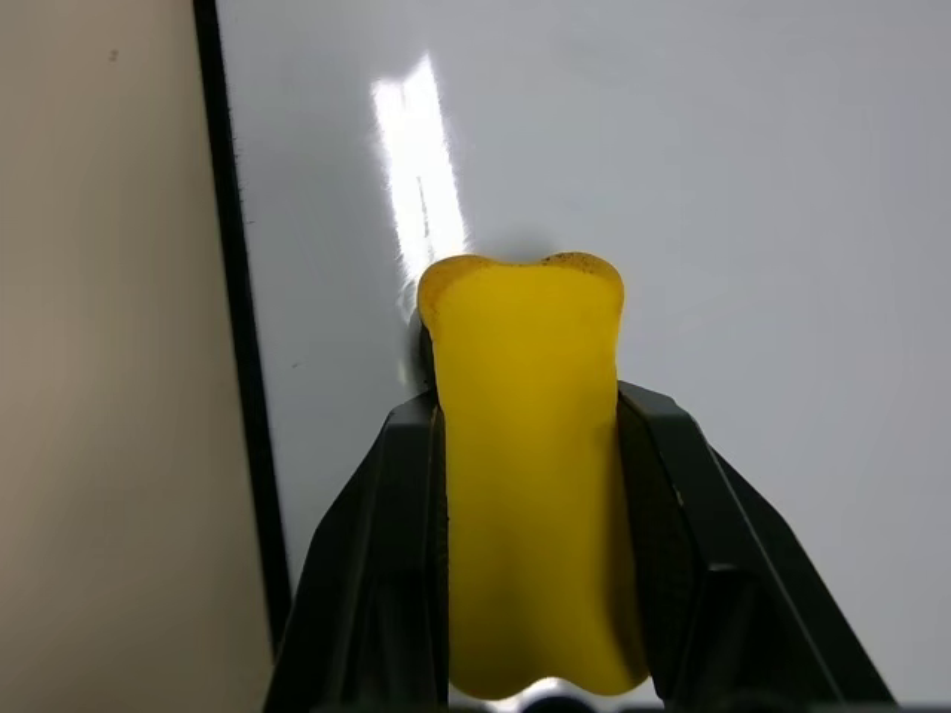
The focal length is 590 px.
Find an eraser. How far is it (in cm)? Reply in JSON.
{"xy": [523, 342], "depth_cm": 9.1}
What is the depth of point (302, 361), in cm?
11.9
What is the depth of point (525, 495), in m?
0.083
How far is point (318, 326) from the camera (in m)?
0.120
